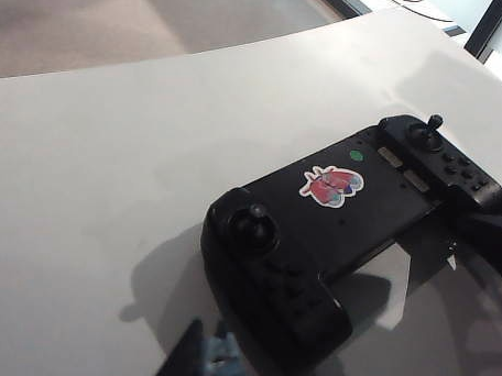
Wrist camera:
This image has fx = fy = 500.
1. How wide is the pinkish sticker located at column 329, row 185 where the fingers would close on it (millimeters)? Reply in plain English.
Width-wise, the pinkish sticker located at column 329, row 185 comes in at 35mm.
